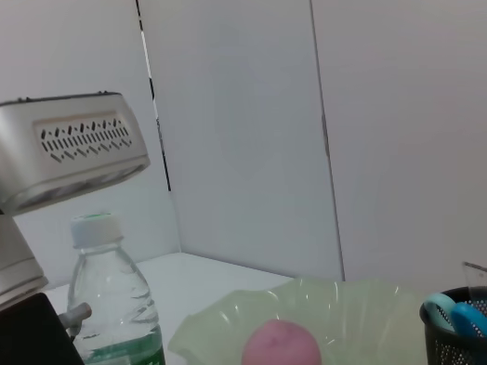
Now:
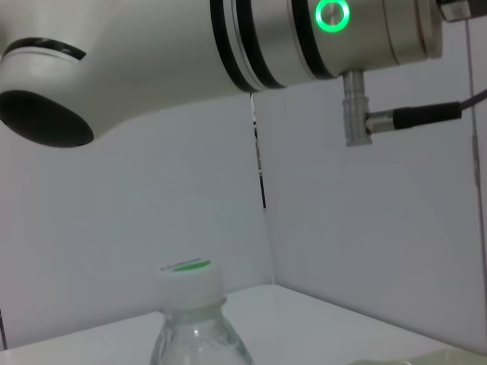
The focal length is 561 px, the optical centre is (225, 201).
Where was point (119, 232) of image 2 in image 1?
[35, 212]
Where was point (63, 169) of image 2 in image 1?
out of view
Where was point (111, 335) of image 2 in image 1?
hidden
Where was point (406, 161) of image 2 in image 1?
[277, 138]
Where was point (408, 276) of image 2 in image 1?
[283, 232]
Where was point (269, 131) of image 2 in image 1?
[168, 115]
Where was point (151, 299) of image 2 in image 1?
[68, 271]
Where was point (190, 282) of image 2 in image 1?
[95, 225]
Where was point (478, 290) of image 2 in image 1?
[332, 237]
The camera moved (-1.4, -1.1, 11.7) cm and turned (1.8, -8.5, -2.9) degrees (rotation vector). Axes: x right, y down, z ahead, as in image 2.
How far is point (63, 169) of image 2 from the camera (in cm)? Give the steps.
Match in image 1: out of view, so can't triangulate
Depth by eye ~ 76.7 cm
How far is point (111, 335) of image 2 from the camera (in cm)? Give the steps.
Match in image 1: hidden, so can't triangulate
Depth by eye ~ 74.8 cm
